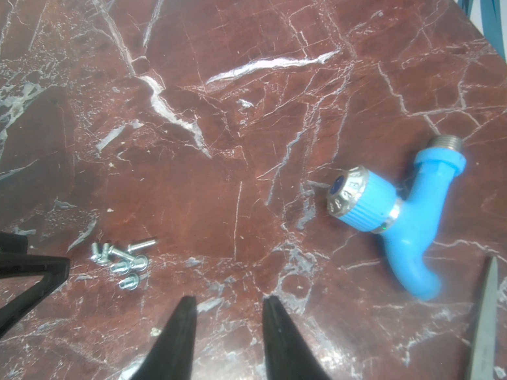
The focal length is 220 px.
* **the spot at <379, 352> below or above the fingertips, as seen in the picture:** below
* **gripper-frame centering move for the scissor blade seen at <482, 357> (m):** right: 0.16, down: 0.07
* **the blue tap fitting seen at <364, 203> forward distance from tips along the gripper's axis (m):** 0.06
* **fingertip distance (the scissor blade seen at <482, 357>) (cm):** 18
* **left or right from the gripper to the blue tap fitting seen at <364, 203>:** right
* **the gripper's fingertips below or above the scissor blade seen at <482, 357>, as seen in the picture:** above
